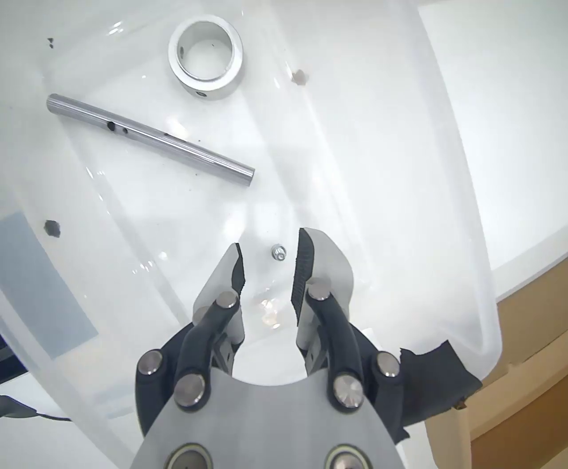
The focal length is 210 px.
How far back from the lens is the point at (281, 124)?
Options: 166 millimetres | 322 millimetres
166 millimetres

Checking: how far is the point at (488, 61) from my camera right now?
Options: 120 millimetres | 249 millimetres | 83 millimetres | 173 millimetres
173 millimetres

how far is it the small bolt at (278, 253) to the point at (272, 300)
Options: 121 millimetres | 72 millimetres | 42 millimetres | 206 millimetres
42 millimetres

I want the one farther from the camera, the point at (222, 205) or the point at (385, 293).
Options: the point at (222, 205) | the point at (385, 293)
the point at (385, 293)

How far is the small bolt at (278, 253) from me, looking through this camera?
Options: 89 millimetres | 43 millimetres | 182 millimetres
182 millimetres

